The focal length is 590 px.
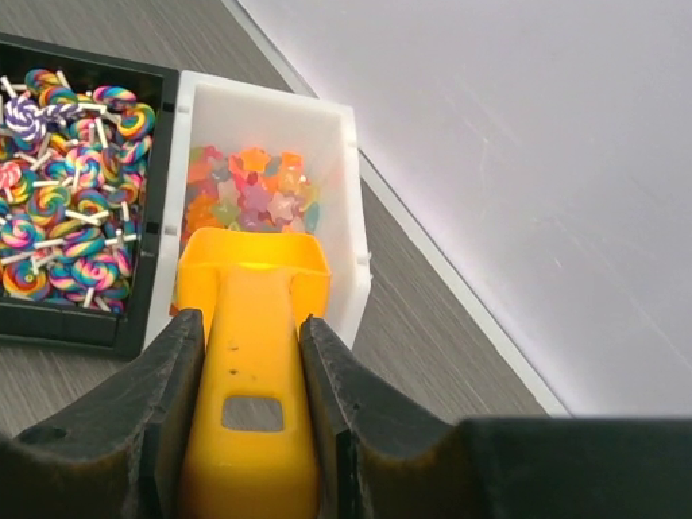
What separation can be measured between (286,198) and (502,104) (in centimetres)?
15.8

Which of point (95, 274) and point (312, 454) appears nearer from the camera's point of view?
point (312, 454)

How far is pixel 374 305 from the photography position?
427mm

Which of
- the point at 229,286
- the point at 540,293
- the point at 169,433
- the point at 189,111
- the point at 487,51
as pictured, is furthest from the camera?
the point at 540,293

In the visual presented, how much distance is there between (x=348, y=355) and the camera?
4.52 inches

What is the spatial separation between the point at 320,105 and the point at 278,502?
1.092 feet

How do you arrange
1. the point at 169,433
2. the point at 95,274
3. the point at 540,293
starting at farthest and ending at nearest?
the point at 540,293 > the point at 95,274 > the point at 169,433

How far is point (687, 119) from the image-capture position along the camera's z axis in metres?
0.335

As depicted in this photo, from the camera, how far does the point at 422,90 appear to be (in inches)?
17.81

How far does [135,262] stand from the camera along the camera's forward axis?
0.306 metres

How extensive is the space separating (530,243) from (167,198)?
25.9cm

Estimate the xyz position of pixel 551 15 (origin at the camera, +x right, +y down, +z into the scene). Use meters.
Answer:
(0.120, -0.145, 0.364)

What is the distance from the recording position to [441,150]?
0.461 metres

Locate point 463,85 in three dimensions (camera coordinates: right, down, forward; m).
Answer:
(0.081, -0.123, 0.426)

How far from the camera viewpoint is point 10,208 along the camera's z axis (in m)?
0.322

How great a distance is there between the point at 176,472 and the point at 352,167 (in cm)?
30.1

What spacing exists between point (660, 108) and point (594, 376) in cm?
19.1

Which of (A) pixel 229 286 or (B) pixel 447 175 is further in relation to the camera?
(B) pixel 447 175

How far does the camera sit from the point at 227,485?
93 mm

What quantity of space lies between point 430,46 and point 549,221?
150 millimetres

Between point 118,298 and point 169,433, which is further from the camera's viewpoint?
point 118,298

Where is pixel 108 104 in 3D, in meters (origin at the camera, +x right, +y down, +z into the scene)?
(-0.150, -0.098, 0.352)

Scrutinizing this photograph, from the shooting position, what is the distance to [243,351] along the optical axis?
123mm
